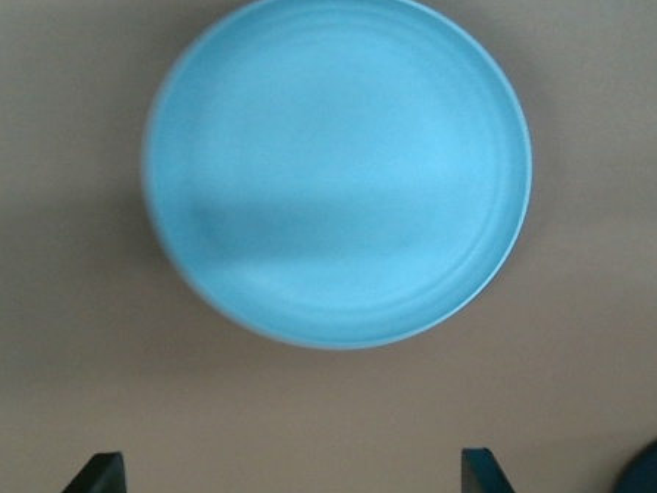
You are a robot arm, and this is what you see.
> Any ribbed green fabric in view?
No
> how far left or right do the fingers have to go to be in line with the light blue plate at (338, 225)
Use centimetres. Write "none" for anything that's not in the picture.
1.6 centimeters to the right
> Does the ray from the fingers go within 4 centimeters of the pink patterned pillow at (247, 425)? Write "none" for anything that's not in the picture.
none
